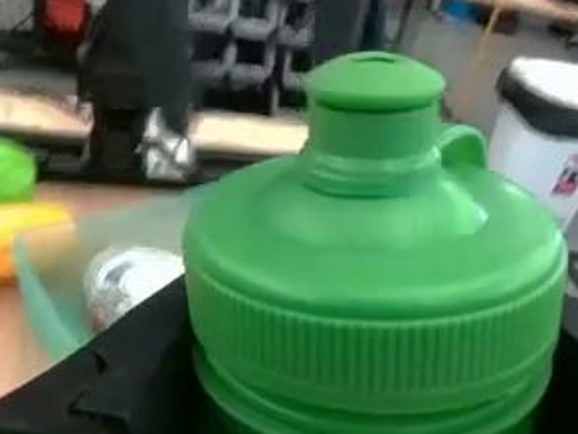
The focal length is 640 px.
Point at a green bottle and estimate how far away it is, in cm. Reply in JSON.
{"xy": [373, 254], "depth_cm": 7.3}
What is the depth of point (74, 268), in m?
0.51
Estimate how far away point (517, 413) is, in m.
0.07
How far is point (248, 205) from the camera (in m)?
0.08
